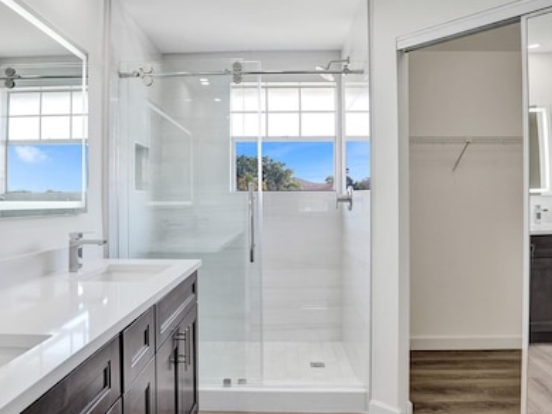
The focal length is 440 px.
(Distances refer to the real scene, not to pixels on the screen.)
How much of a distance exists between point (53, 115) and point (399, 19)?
187 centimetres

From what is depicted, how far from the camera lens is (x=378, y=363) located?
260 cm

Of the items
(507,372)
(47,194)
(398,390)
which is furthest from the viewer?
(507,372)

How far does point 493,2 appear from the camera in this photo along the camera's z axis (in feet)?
6.85

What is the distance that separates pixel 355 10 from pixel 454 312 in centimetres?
246

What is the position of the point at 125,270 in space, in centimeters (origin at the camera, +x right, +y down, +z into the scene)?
(-75, 31, 219)

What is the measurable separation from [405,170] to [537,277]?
0.83 m

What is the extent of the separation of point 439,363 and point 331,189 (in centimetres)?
153

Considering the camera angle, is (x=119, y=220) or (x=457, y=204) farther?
(x=457, y=204)

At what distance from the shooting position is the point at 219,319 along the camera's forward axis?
2.94m

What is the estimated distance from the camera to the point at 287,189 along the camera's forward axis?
3.43m

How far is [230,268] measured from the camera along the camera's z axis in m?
2.95

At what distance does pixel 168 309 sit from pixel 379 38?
6.15 ft

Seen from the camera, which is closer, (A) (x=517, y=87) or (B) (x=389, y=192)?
(B) (x=389, y=192)

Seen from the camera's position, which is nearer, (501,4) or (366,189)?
(501,4)

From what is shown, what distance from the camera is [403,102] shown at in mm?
2476

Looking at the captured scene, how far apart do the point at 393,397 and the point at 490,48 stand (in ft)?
8.96

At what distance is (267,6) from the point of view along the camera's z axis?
2.80 m

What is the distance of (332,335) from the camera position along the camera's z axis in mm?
3584

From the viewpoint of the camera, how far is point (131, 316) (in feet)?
4.31

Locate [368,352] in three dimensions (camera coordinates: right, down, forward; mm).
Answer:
(547, 862, 2653)

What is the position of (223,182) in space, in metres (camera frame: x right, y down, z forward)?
(-0.35, -0.17, 2.88)

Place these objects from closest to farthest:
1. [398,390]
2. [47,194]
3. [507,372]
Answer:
1. [47,194]
2. [398,390]
3. [507,372]
